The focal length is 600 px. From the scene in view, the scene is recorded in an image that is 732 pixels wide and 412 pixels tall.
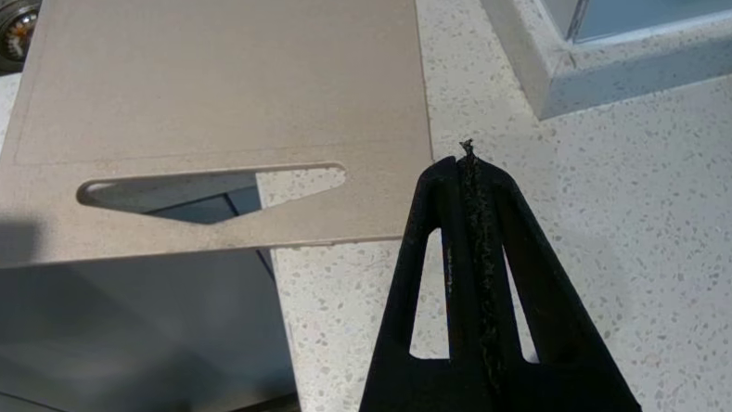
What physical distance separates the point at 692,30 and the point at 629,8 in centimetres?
5.0

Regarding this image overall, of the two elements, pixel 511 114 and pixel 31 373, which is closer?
pixel 511 114

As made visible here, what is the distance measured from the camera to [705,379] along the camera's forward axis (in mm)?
285

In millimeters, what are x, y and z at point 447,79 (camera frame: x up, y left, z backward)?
(80, -51, -373)

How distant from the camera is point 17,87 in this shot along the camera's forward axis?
0.392m

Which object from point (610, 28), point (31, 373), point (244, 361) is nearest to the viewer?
point (610, 28)

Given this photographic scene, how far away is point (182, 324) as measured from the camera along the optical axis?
0.606m

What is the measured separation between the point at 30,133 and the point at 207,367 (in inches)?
18.42

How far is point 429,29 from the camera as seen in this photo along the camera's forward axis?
391 millimetres

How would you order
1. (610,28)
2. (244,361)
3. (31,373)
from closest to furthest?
(610,28), (31,373), (244,361)

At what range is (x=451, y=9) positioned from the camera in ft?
1.304

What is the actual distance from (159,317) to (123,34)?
281 mm

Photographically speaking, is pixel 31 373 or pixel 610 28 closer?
pixel 610 28

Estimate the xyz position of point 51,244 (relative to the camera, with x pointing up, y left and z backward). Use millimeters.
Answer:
(-21, 171, -337)

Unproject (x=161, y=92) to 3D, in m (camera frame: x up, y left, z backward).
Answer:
(0.071, 0.126, -0.379)

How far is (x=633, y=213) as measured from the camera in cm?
32.7

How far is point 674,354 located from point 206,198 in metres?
0.270

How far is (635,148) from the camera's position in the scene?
1.132 feet

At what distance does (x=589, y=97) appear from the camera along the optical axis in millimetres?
346

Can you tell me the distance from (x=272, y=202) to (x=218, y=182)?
36mm

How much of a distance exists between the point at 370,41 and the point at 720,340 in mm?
268

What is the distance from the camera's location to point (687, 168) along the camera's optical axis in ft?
1.109
